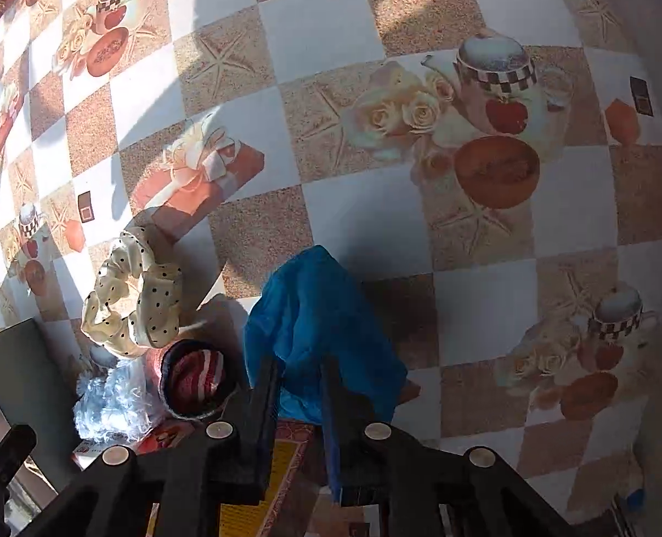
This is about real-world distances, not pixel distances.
[INFO] dist the spot at (512, 155) to the spot at (486, 390): 0.15 m
[INFO] straight-line distance the spot at (103, 331) to the spot at (368, 76): 0.25 m
[INFO] the spot at (520, 463) camera depth: 0.21 m
[INFO] distance the spot at (520, 463) to the spot at (116, 45): 0.48 m
[INFO] the spot at (486, 390) camera depth: 0.21 m
[INFO] the spot at (116, 45) depth estimate: 0.19 m
